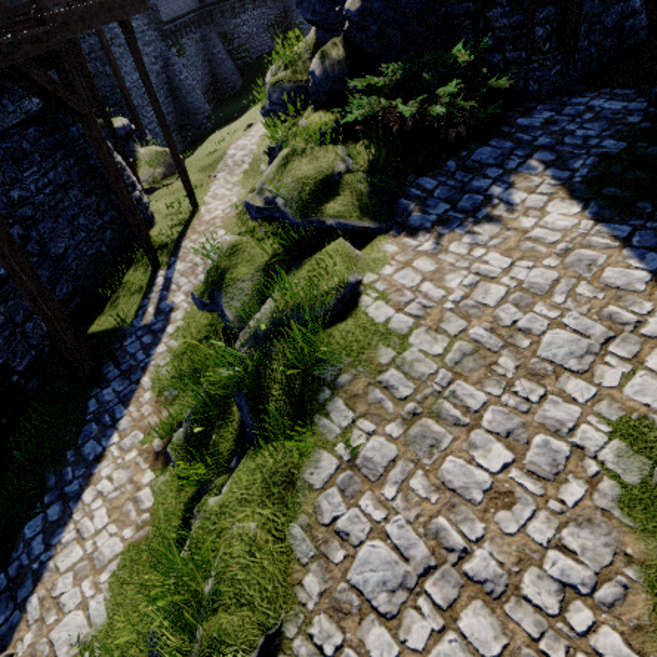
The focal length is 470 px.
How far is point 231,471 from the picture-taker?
5.63 metres

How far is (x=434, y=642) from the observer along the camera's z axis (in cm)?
371

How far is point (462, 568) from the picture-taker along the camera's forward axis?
156 inches

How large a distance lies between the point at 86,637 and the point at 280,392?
3.75 meters

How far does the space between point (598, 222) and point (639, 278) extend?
3.51 feet

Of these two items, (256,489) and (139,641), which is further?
(139,641)

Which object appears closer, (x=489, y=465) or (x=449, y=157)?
(x=489, y=465)

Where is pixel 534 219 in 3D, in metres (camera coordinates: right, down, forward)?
(2.71, -1.45, 6.30)

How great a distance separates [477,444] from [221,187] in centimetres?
1421

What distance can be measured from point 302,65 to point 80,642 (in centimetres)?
1190

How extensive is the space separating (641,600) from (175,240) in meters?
12.4

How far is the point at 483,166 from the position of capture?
290 inches

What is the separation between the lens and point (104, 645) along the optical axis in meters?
5.38

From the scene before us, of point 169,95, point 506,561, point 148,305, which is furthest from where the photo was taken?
point 169,95

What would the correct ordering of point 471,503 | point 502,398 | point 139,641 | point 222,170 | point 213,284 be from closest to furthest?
point 471,503 < point 502,398 < point 139,641 < point 213,284 < point 222,170

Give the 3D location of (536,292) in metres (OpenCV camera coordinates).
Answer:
(2.34, -0.42, 5.46)

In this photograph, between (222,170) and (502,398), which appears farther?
(222,170)

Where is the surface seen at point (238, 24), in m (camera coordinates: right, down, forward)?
(-6.98, -23.67, 35.13)

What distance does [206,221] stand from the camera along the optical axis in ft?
44.5

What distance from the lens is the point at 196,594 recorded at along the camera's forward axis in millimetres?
4335

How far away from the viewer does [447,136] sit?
8099 millimetres

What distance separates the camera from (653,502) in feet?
12.9

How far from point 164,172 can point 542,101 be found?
15646 mm
